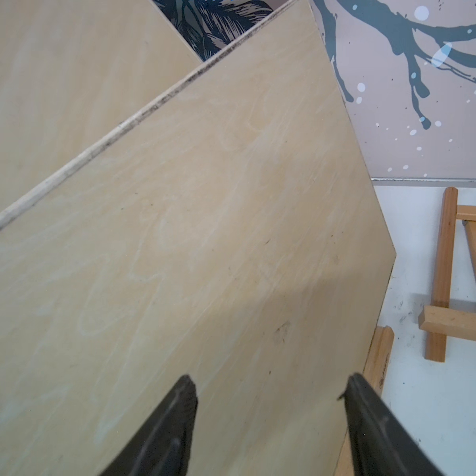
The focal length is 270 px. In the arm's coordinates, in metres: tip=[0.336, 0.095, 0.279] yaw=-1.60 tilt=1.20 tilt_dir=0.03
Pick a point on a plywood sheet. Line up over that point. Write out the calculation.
Plywood sheet: at (205, 258)
Spot straight below the gripper: (296, 442)
Offset right in the picture ~ -0.036 m
Offset up in the picture ~ 0.059 m
Picture right, in the arm's axes = (cos(yaw), sin(yaw)) = (cos(-1.60), sin(-1.60)) = (-0.029, -1.000)
Picture up, in the arm's axes = (-sin(yaw), cos(yaw)) = (1.000, -0.029)
Move = offset right * picture right + offset up * picture up = -0.036 * (-0.029, -1.000) + 0.059 * (1.000, -0.029) = (0.060, 0.034) m
New position = tip + move = (0.336, 0.095) + (0.060, 0.034) = (0.396, 0.129) m
Length of the move = sqrt(0.060**2 + 0.034**2) = 0.069 m
Already lined up (within 0.02 m)? 0.069 >= 0.02, so no
